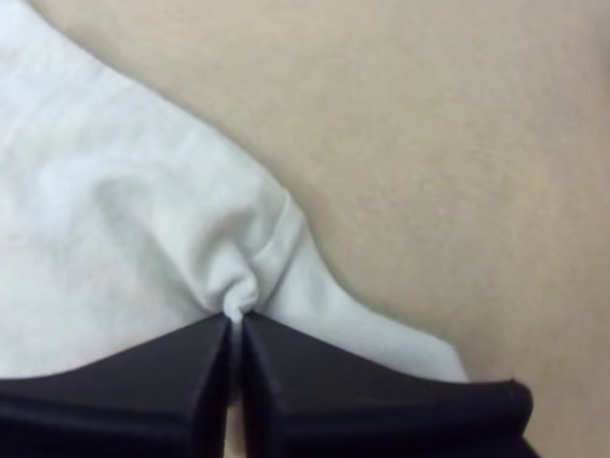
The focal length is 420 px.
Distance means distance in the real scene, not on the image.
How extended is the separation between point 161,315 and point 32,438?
8.6 cm

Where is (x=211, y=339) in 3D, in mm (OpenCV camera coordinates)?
(-18, 22, 79)

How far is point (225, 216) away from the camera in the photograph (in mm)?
121

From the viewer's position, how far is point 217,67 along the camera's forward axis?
0.145 metres

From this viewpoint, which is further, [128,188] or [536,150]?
[536,150]

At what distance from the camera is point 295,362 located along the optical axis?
0.211 feet

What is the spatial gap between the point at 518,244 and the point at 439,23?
98 mm

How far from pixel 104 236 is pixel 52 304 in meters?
0.030

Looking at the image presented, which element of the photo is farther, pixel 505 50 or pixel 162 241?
pixel 505 50

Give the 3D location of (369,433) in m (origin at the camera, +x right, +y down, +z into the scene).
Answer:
(0.007, 0.021, 0.039)

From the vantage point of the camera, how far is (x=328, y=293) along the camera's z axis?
123 millimetres

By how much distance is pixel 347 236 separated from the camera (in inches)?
5.25

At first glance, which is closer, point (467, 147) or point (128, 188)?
point (128, 188)

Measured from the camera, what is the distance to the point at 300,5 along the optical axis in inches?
6.14

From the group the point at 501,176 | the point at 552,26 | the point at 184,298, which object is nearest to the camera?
the point at 184,298

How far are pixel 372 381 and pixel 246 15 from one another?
0.148 metres

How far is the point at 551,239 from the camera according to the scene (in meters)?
0.140

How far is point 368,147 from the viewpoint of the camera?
0.142 metres

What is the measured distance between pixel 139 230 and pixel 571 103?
190 millimetres

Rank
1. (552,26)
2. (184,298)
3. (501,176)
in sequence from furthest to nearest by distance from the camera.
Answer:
(552,26)
(501,176)
(184,298)

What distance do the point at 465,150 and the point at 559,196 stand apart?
1.83 inches

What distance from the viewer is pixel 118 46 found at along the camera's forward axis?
0.144 meters

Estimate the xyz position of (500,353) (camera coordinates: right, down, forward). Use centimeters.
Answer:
(6.9, 4.2, 12.8)
